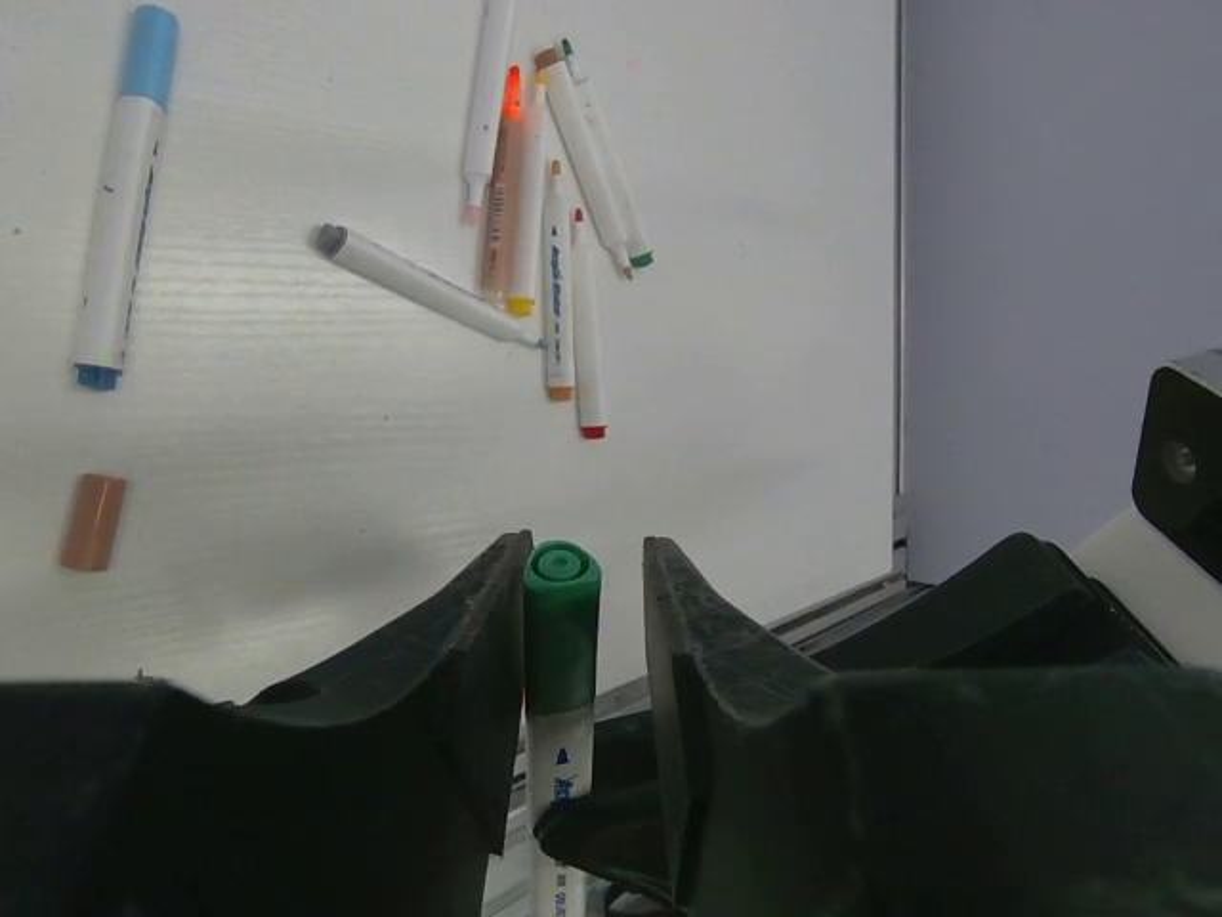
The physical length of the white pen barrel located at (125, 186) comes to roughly 86mm.
